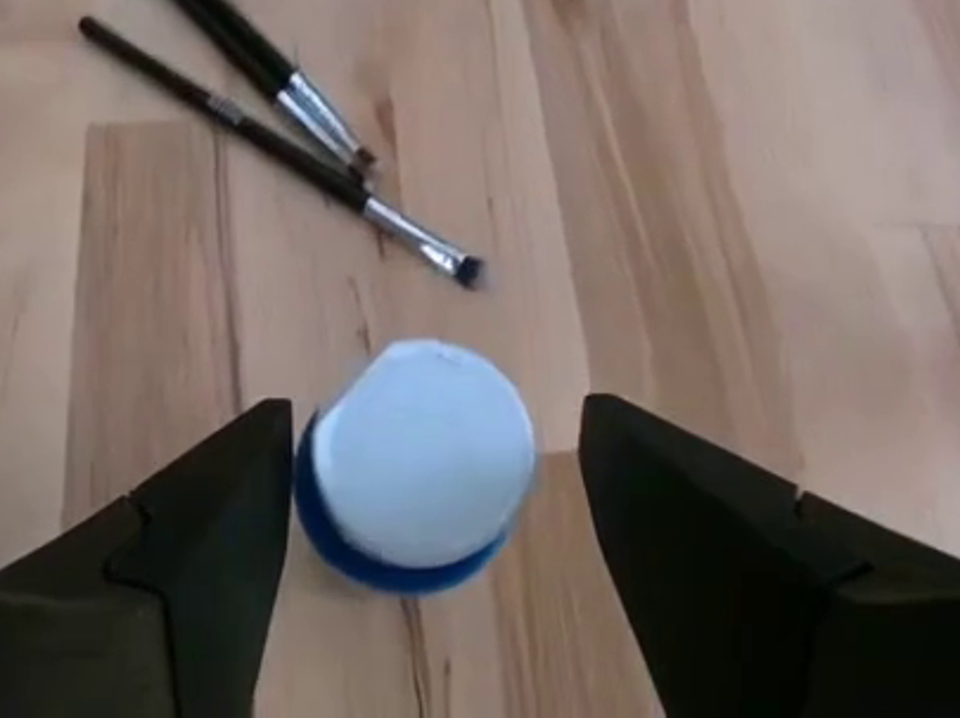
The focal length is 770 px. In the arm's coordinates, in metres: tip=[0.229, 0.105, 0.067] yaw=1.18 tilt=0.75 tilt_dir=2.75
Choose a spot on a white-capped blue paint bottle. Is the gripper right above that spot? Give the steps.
White-capped blue paint bottle: pixel (416, 465)
Spot straight below the gripper: (453, 426)
Gap right in the picture ≈ -0.006 m
Gap up in the picture ≈ -0.009 m
Picture right, in the arm's axes = (cos(yaw), sin(yaw)) = (cos(1.18), sin(1.18)) = (0.381, 0.925)
Picture up, in the arm's axes = (-sin(yaw), cos(yaw)) = (-0.925, 0.381)
Move = gap right × picture right + gap up × picture up = -0.006 × (0.381, 0.925) + (-0.009) × (-0.925, 0.381) = (0.006, -0.009) m
Goal = tip + move = (0.229, 0.105) + (0.006, -0.009) = (0.235, 0.096) m
Distance to move = √(0.006² + (-0.009)²) = 0.011 m
Lined up (within 0.02 m)? 0.011 < 0.02, so yes
